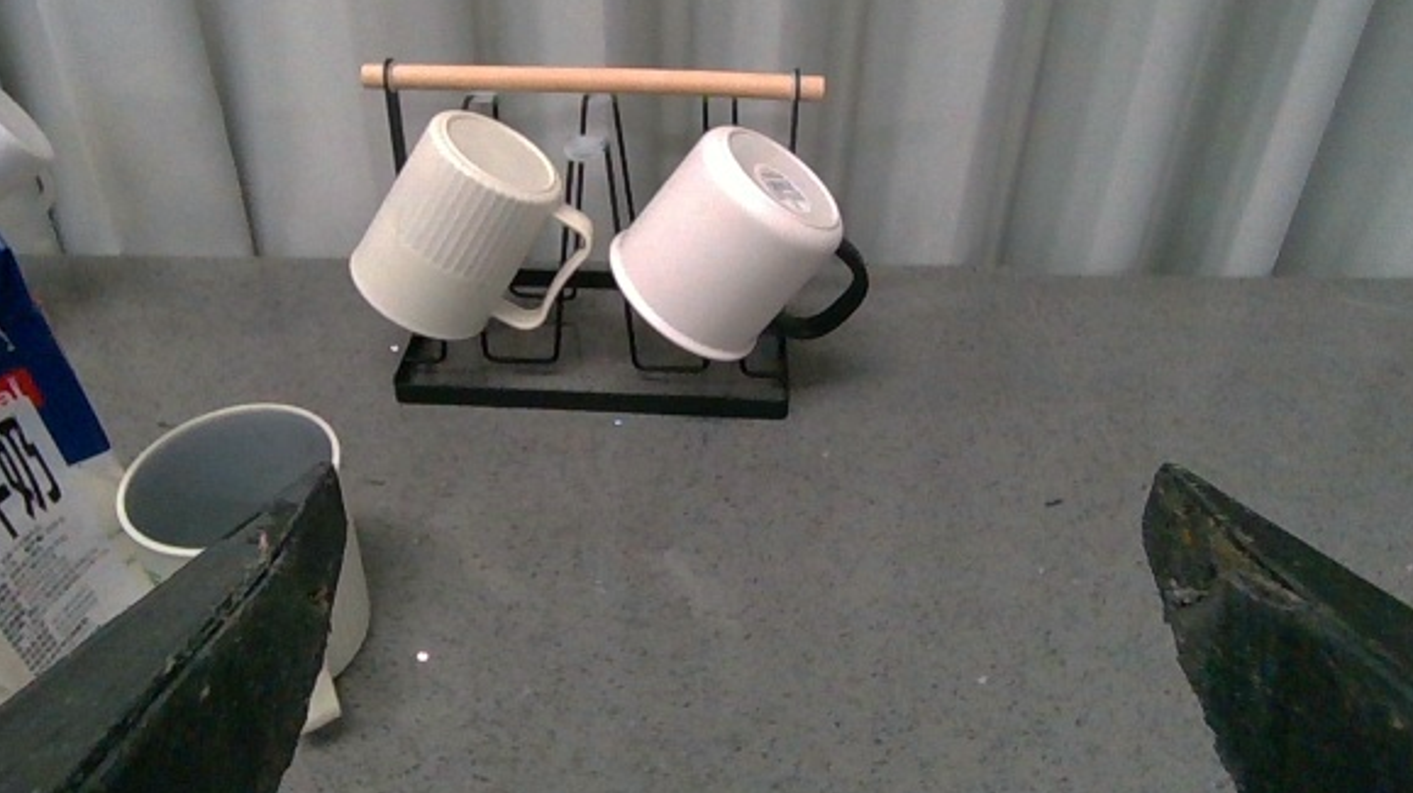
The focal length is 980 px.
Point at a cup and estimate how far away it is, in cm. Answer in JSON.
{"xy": [462, 215], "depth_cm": 47.6}
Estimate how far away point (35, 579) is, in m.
0.315
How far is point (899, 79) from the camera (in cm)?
66.6
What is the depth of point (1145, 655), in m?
0.415
